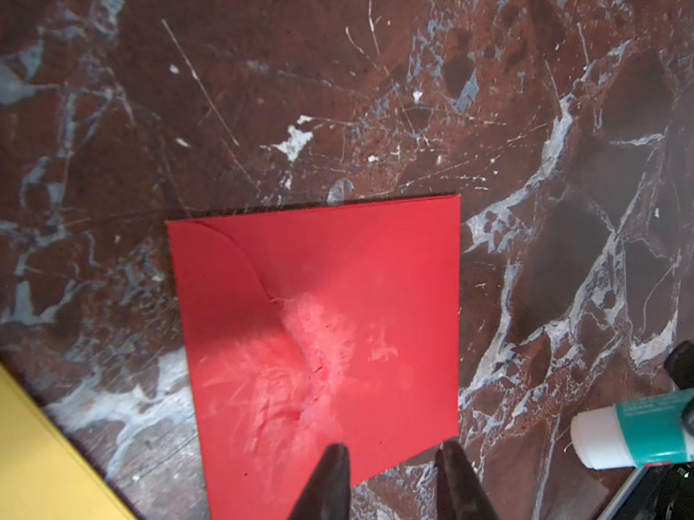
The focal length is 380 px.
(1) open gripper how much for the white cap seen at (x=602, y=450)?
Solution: 2.0 centimeters
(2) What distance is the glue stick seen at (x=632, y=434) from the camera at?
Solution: 15.0 centimeters
